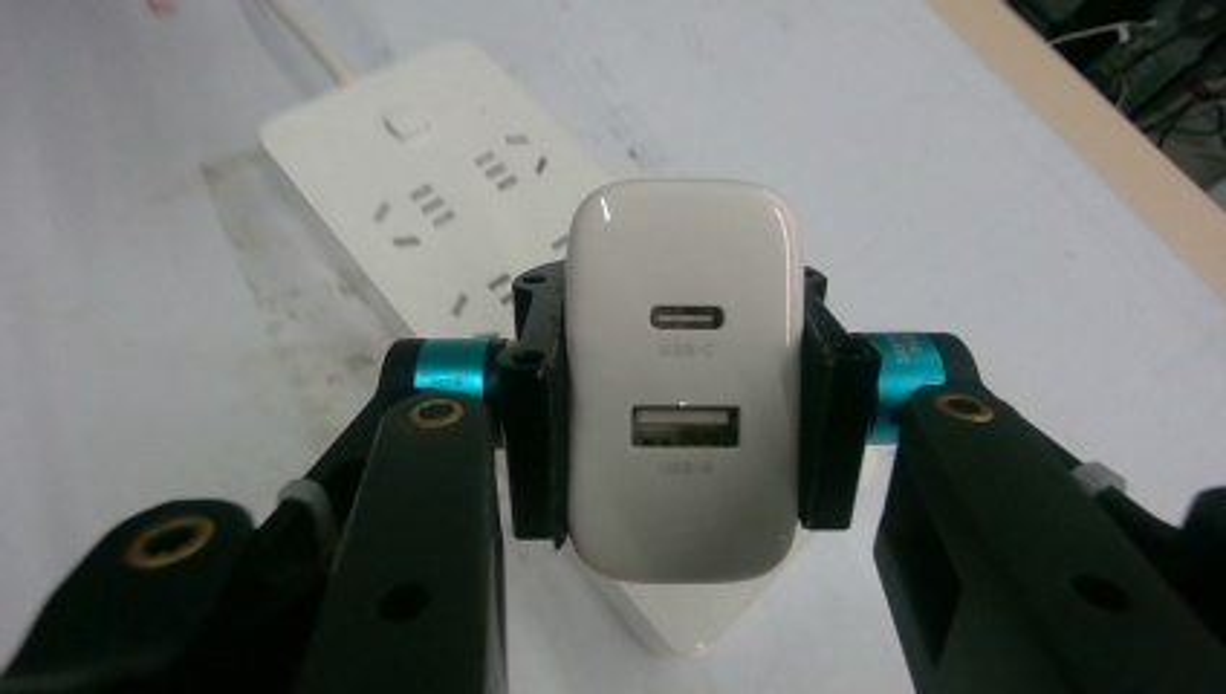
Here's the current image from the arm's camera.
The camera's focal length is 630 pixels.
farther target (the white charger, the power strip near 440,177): power strip
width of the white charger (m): 0.034
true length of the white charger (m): 0.062
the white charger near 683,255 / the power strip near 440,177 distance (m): 0.140
